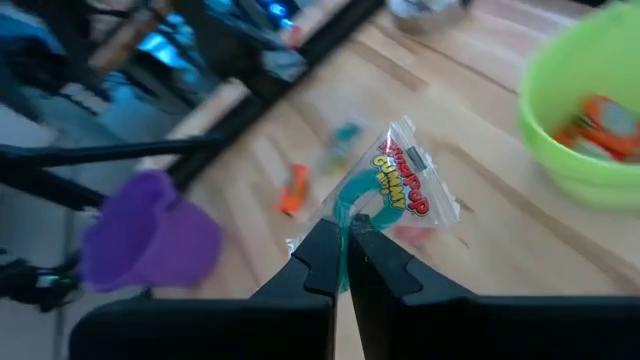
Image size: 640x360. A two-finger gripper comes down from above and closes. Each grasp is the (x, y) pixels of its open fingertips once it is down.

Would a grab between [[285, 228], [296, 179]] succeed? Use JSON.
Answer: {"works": false, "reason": "finger_hits_object"}

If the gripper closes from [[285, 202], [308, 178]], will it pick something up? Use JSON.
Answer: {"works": false, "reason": "finger_hits_object"}

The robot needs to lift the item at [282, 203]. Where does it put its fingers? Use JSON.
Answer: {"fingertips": [[279, 195], [310, 199]]}

